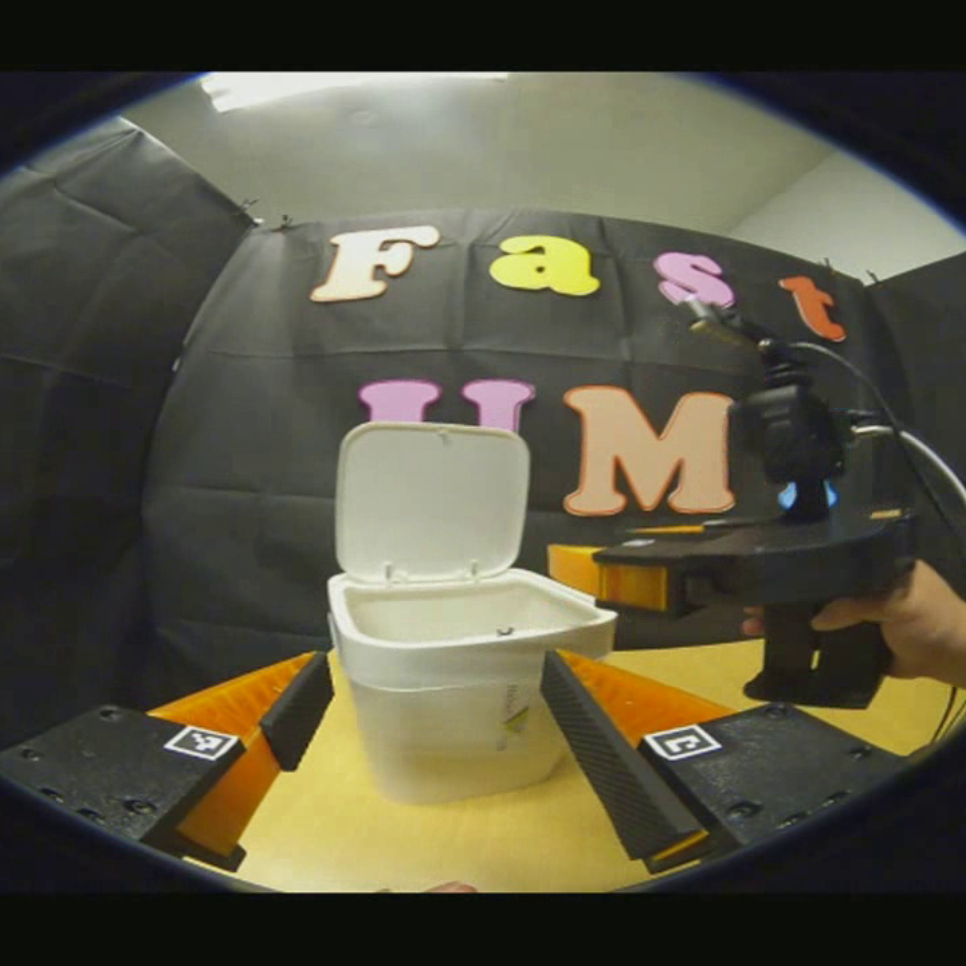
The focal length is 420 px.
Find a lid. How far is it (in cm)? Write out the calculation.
Position in the image: (427, 474)
Endpoints: (335, 500), (524, 506)
Span in pixels = sqrt((524 - 335)**2 + (506 - 500)**2) = 189 px
True span ~ 19.7 cm
Distance from the camera = focal length * true span / span in pixels = 420 * 19.7 / 189 = 43.8 cm
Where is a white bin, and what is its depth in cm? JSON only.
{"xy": [446, 621], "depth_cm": 43.3}
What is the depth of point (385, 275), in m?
0.836
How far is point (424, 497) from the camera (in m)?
0.420
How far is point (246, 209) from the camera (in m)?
0.860
